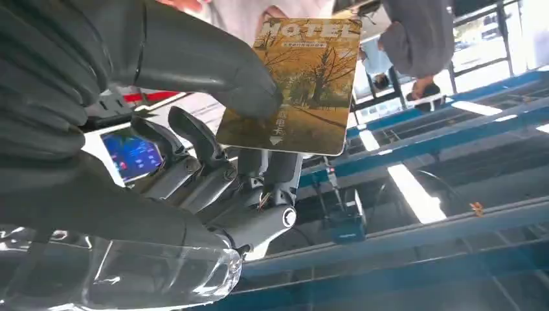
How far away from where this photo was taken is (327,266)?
2425 millimetres

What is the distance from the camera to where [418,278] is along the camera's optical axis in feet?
6.426

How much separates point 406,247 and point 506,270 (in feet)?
2.023

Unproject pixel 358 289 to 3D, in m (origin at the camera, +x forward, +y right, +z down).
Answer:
(2.065, 0.622, 0.977)

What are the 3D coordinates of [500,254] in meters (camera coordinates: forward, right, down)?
(1.818, 1.480, 0.639)

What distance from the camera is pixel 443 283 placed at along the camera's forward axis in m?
1.934

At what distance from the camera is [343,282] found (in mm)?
2093

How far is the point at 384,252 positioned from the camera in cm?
227.6

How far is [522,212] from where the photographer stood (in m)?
1.945

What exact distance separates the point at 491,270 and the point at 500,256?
0.115m

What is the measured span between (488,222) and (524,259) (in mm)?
301

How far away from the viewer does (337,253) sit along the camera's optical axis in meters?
2.366

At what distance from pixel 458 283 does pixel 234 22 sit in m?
2.173

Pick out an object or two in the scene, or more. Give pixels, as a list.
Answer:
- hotel card (298, 85)

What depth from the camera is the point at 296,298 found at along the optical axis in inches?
86.38
